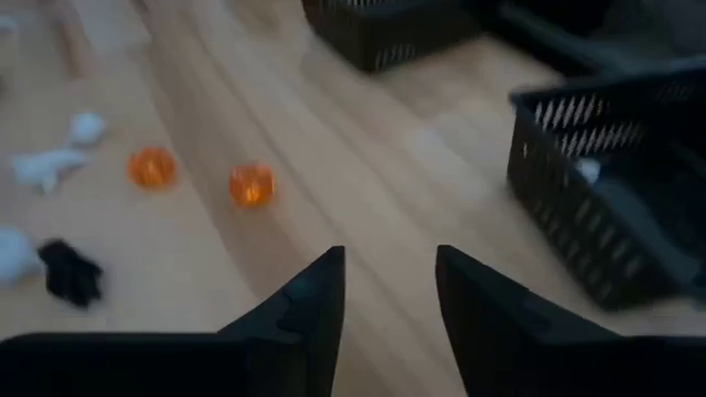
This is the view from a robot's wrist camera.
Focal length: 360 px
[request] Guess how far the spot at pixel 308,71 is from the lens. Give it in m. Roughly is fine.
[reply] ~0.27 meters
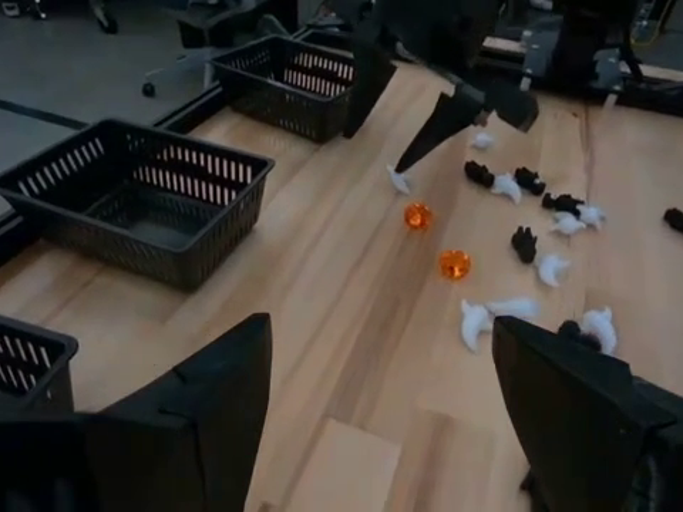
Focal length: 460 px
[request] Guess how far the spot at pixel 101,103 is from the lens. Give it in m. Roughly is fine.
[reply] ~2.35 meters
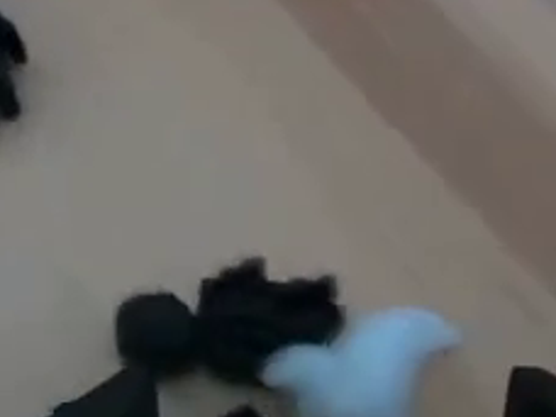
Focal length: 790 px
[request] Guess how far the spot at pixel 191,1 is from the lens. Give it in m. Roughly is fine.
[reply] ~0.16 meters
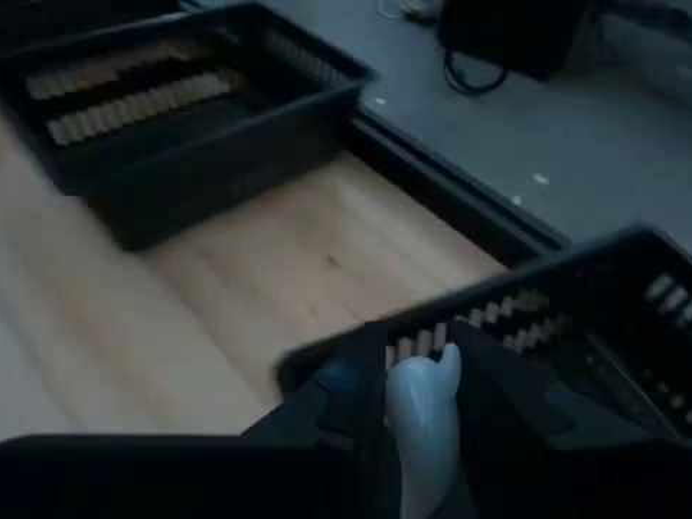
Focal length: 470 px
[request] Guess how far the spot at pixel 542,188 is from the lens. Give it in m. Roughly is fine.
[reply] ~1.57 meters
